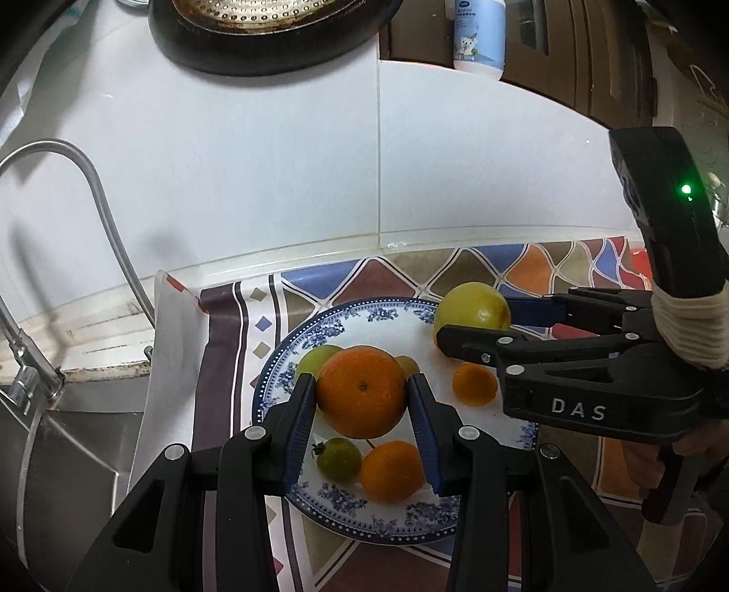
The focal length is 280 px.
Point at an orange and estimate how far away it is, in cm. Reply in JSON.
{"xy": [360, 383], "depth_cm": 10.6}
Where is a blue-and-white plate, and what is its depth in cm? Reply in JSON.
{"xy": [398, 325], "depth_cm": 25.9}
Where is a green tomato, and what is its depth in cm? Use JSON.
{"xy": [337, 457], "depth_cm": 14.8}
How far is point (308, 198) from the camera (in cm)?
25.2
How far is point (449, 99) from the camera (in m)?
0.208
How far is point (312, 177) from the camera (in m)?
0.239
